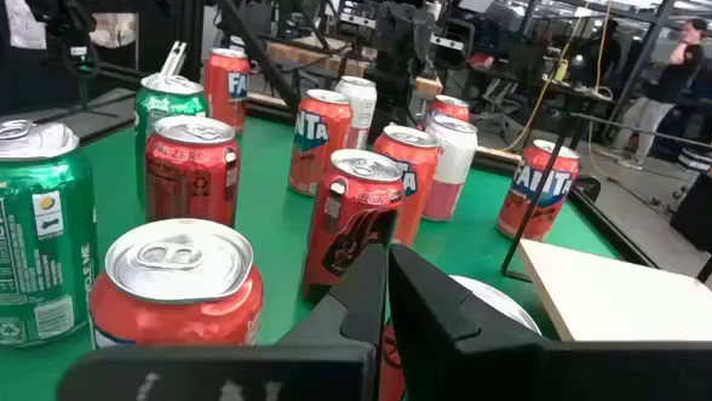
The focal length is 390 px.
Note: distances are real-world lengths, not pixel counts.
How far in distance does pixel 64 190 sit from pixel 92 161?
0.317 m

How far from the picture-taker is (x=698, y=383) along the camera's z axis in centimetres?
3.6

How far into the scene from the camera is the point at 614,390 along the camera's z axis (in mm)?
36

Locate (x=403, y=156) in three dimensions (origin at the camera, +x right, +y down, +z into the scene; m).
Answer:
(0.045, -0.041, 0.374)

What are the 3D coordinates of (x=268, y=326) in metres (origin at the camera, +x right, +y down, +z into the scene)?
(-0.068, 0.097, 0.305)

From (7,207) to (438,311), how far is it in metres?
0.223

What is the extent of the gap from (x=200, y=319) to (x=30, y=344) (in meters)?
0.179

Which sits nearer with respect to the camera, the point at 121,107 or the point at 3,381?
the point at 3,381

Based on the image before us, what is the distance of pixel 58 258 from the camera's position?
217 millimetres

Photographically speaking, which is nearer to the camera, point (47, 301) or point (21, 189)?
point (21, 189)

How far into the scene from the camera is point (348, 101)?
478mm

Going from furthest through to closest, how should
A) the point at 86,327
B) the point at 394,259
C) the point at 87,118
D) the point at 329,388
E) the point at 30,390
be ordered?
1. the point at 87,118
2. the point at 86,327
3. the point at 30,390
4. the point at 394,259
5. the point at 329,388

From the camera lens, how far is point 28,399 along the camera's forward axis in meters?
0.216

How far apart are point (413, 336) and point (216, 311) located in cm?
8.7

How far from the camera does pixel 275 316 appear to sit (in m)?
0.315

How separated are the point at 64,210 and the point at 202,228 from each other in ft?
0.352

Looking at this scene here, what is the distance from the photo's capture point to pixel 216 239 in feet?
0.505

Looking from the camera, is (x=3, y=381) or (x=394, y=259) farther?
(x=3, y=381)

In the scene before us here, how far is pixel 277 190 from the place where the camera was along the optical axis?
507 millimetres

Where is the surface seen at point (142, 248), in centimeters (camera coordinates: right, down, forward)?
(-7.6, 1.7, 14.0)

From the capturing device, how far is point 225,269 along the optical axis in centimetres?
14.2

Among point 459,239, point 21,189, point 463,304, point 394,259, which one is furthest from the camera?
point 459,239

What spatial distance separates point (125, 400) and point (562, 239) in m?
0.650
